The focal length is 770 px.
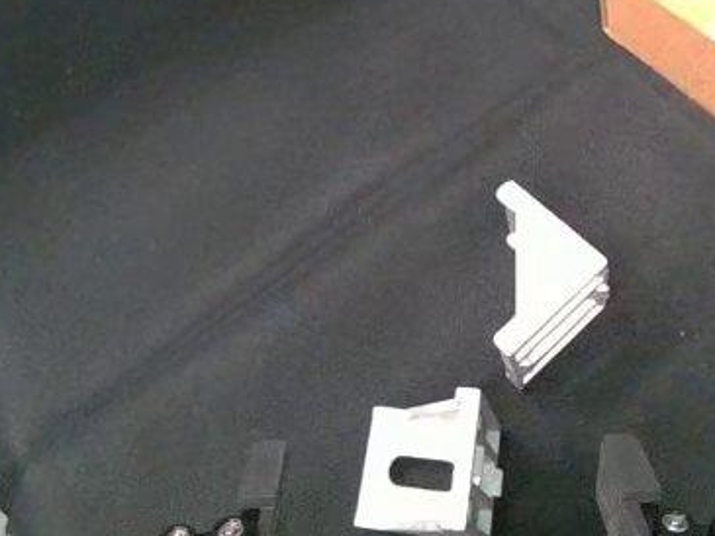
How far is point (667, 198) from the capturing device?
25.0 centimetres

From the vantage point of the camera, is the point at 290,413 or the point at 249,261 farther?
the point at 249,261

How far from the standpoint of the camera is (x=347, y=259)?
10.85 inches

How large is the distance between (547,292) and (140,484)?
14.8cm

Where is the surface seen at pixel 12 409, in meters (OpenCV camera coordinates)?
(-0.125, 0.051, 0.291)

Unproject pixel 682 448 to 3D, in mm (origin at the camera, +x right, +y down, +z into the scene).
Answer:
(92, 51, 220)

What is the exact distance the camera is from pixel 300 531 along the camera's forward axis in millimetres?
243

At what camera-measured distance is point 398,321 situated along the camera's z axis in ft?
0.855

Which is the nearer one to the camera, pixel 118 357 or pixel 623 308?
pixel 623 308

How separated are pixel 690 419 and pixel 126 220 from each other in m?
0.217

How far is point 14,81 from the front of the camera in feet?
1.196

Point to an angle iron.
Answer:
[428, 466]

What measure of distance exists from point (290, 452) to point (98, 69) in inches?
8.06

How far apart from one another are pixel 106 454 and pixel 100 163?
124 millimetres

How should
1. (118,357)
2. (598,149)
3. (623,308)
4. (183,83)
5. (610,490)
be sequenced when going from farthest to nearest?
1. (183,83)
2. (118,357)
3. (598,149)
4. (623,308)
5. (610,490)

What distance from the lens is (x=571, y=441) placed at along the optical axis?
0.230 m

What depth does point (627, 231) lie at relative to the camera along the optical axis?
0.250 meters

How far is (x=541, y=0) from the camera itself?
11.74 inches
